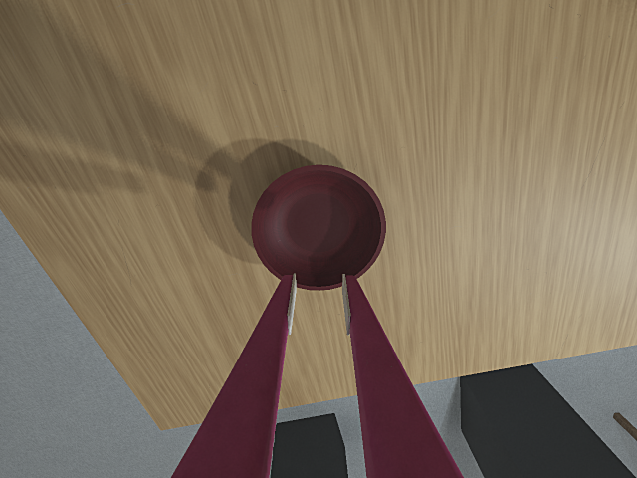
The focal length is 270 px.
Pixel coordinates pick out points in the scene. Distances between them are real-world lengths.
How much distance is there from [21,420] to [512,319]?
8.542ft

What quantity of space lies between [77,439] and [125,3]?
2536 mm

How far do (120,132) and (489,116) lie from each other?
0.214 m

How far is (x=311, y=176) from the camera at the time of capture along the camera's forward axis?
0.523 ft

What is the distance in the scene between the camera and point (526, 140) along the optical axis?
0.547ft

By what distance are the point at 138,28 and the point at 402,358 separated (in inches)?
11.12

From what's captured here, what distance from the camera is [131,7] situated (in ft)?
0.446

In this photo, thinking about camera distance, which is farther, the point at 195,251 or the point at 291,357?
the point at 291,357

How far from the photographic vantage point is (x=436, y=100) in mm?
156

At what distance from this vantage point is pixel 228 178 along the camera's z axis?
0.171 metres

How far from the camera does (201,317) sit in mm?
212

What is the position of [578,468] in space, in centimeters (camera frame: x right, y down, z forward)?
(103.9, 91.5, 109.3)

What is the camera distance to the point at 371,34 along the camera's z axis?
0.143 meters

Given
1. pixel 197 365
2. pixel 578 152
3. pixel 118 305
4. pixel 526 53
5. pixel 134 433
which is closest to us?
pixel 526 53

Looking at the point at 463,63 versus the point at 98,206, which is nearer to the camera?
the point at 463,63

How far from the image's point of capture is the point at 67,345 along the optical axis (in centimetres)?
141.9

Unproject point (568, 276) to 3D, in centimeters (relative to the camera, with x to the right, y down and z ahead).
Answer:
(18.9, 2.8, 20.7)

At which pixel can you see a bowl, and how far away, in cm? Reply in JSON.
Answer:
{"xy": [318, 226], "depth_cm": 18.1}
